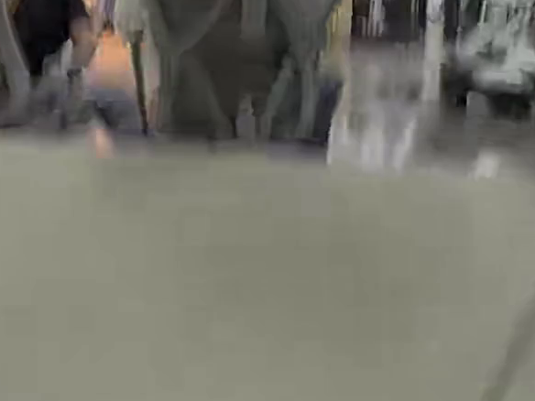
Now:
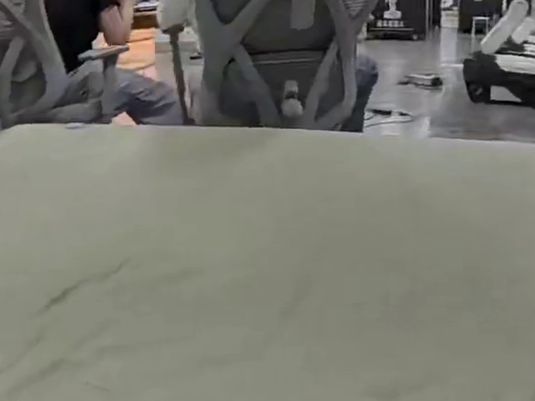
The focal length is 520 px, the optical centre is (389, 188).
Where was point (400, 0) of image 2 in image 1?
[384, 6]
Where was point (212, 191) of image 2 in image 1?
[146, 217]
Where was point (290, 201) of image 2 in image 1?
[218, 231]
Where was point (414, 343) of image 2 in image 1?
[302, 396]
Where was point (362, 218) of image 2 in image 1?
[284, 251]
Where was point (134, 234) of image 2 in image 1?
[63, 262]
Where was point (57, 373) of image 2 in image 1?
out of view
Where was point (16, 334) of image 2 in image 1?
out of view
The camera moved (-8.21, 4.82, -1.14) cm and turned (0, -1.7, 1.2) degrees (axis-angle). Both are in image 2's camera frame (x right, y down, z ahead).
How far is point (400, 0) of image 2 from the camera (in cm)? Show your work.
In image 1: (384, 6)
Lens distortion: too large to triangulate
Estimated depth ~ 748.4 cm
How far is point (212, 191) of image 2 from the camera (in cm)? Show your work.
In image 1: (146, 217)
Lens distortion: too large to triangulate
Estimated depth ~ 79.1 cm
